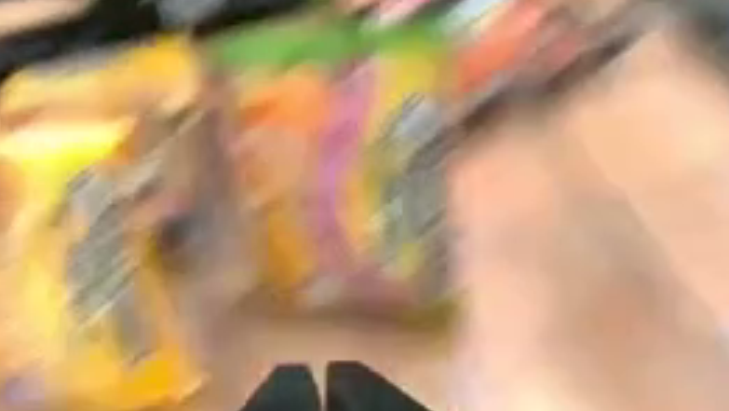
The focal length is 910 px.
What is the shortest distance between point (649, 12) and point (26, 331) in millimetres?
475

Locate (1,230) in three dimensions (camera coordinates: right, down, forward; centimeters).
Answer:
(-17.6, 1.2, 41.4)

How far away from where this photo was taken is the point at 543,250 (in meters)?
0.495

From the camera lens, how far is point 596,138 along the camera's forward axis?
0.565m

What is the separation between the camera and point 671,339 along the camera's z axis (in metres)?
0.437

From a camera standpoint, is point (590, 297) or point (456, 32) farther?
point (456, 32)

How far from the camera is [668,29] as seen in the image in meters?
0.642

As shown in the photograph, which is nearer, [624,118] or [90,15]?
[624,118]

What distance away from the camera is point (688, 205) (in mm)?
508

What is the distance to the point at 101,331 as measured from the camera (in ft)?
1.376

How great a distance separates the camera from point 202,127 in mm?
603

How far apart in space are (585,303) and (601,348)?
30mm

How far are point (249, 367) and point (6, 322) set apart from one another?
12.3 centimetres

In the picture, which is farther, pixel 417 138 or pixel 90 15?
pixel 90 15

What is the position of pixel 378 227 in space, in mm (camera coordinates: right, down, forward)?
(5, 11, 442)

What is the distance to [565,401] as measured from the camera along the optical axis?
0.417 m

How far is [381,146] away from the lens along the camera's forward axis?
16.81 inches

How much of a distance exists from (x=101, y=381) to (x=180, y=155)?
0.630 feet

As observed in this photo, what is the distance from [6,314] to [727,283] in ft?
1.141

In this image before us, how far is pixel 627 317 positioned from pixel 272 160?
0.610 ft

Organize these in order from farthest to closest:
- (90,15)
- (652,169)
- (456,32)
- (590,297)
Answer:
(90,15) > (456,32) > (652,169) > (590,297)

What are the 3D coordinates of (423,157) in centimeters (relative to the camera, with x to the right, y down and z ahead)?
(2.6, -2.2, 43.6)

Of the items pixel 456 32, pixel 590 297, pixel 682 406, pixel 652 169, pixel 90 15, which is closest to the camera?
pixel 682 406
